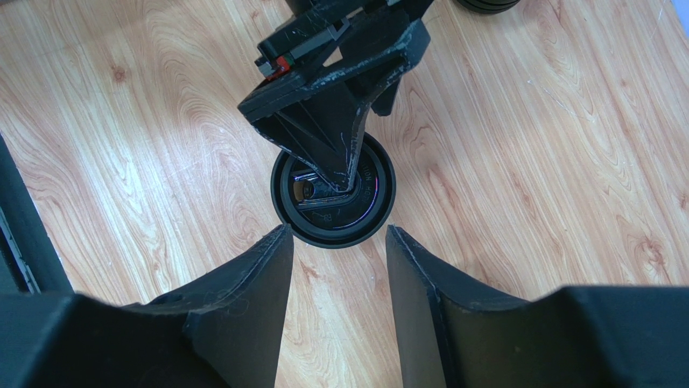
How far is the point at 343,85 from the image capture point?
160 mm

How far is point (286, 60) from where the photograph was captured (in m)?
0.183

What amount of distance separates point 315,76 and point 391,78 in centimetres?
3.7

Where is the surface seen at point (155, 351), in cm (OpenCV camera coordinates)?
(-2.6, 2.2, 4.8)

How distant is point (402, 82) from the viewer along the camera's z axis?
359mm

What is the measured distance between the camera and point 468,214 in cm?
36.1

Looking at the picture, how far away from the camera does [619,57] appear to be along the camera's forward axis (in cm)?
38.7

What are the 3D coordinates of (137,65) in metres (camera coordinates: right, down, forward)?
(-0.195, -0.122, 0.331)

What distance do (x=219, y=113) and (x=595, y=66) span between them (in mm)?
411

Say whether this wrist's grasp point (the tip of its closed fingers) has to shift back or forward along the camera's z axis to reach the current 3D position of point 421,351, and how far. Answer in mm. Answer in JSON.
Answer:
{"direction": "back", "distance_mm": 66}

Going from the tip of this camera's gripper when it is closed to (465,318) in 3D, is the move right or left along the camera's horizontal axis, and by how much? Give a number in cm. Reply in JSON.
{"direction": "right", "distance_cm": 2.0}

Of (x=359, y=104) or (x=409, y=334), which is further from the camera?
(x=359, y=104)

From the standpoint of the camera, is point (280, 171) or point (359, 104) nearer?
point (359, 104)

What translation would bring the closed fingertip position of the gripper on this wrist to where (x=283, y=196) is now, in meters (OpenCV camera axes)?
(-0.038, -0.015, 0.087)

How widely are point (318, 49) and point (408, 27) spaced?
0.056 meters

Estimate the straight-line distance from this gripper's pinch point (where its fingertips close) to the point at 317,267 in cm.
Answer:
20.2

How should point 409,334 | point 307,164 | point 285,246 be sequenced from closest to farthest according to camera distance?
point 409,334 → point 285,246 → point 307,164

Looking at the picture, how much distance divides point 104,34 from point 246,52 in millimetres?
134

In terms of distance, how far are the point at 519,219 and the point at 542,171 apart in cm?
5.8

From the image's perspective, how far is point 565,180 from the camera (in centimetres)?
37.4

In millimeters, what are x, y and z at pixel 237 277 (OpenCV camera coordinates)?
(-26, 22, 89)

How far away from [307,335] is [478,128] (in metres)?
0.274

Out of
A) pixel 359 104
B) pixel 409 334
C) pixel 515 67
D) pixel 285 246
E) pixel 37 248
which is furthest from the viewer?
pixel 515 67

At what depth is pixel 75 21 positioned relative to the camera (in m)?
0.326

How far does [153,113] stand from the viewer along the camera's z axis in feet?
1.086

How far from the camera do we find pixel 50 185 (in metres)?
0.319

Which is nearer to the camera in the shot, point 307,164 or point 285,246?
point 285,246
